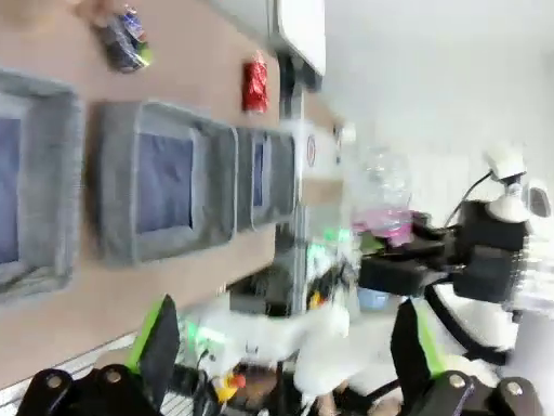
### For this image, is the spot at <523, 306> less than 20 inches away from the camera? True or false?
True

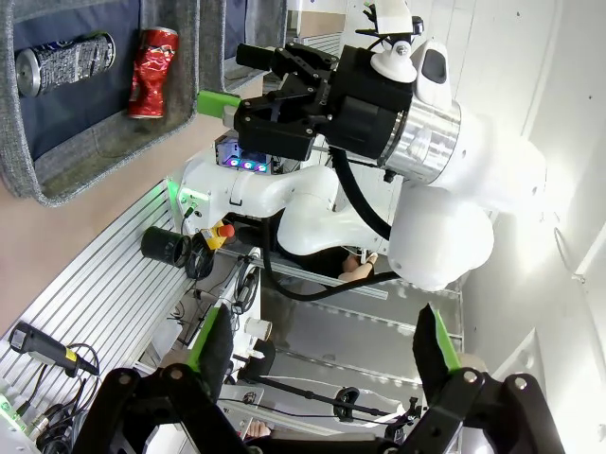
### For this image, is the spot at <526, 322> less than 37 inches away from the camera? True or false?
False

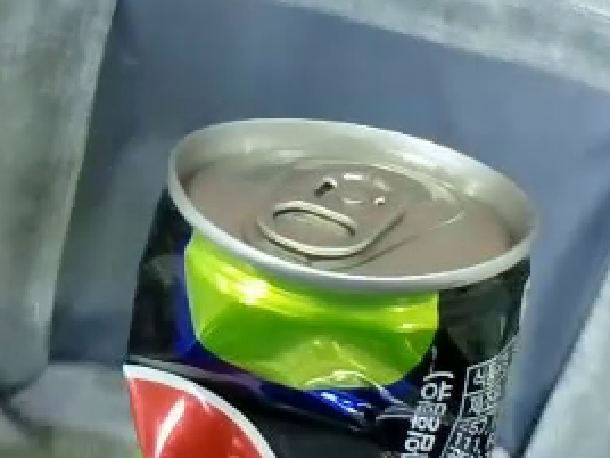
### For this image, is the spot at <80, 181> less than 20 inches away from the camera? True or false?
True

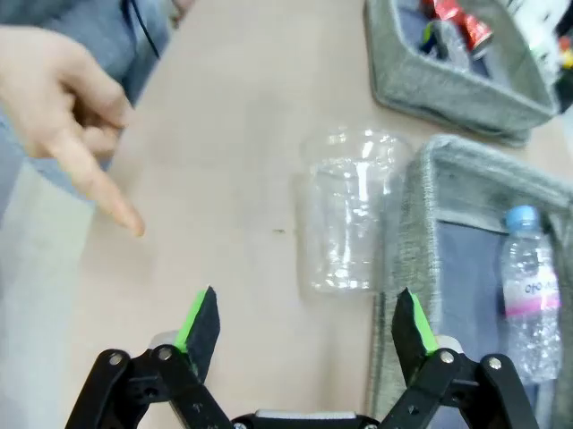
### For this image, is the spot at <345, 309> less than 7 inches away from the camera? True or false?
False

